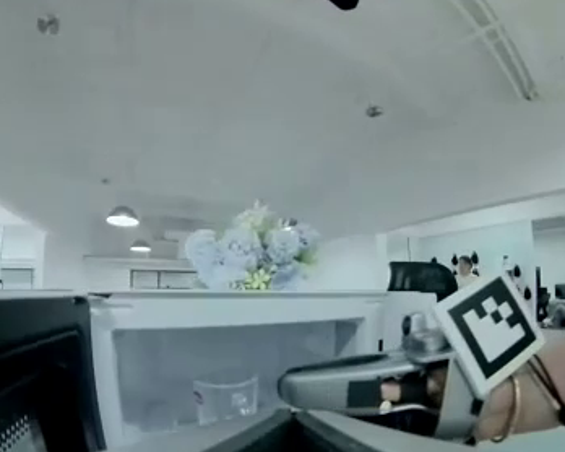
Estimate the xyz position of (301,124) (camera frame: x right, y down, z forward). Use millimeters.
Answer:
(275, -1585, 3830)

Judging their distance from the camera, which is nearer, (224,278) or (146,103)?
(224,278)

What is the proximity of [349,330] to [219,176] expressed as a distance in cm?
521.3

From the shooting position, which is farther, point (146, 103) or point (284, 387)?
point (146, 103)

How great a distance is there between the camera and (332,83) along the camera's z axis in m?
3.049

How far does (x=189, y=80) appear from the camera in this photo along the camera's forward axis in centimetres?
291.7

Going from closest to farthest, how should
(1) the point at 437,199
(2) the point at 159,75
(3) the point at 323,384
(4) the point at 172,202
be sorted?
(3) the point at 323,384
(2) the point at 159,75
(1) the point at 437,199
(4) the point at 172,202

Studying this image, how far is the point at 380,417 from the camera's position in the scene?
0.439 feet

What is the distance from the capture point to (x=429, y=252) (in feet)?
17.706

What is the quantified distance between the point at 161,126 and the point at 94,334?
13.704ft

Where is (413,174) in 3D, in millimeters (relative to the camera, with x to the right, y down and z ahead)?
(2194, -952, 3953)

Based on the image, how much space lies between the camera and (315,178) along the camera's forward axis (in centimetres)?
531.2

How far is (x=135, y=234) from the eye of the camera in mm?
6408

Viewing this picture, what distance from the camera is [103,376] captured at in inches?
5.95

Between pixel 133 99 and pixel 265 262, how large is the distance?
381.8 centimetres

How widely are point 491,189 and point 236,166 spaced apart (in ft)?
14.159

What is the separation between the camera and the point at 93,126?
3200 millimetres
